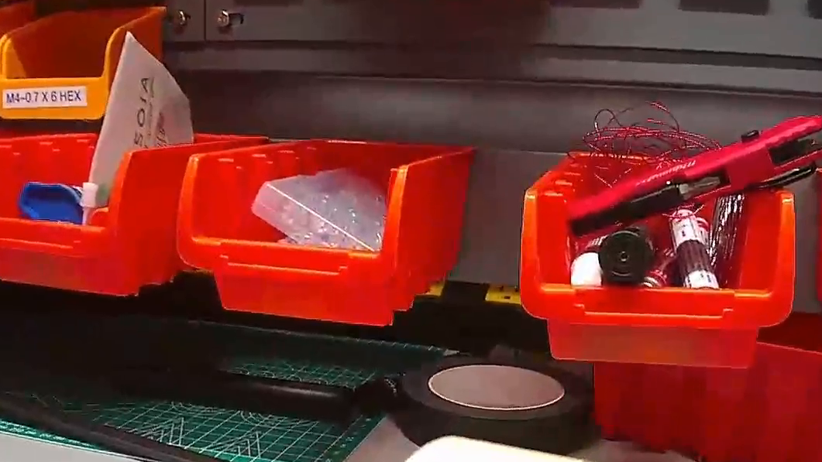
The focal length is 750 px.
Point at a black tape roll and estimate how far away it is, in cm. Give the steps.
Pixel: (521, 402)
Edges: (396, 396), (591, 408)
Span in pixels = √((591 - 396)² + (408 - 396)²) = 195 px
Physical span ≈ 10.8 cm
Distance from the camera = focal length × physical span / span in pixels = 750 × 10.8 / 195 = 41.5 cm
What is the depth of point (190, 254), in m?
0.329
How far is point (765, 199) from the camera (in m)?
0.292
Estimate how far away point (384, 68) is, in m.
0.481
